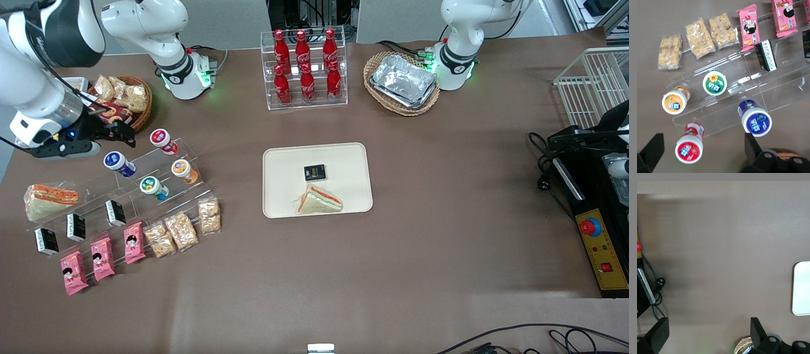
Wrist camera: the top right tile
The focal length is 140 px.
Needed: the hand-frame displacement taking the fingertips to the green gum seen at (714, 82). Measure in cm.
1.0cm right, 4.2cm up and 16.3cm forward.

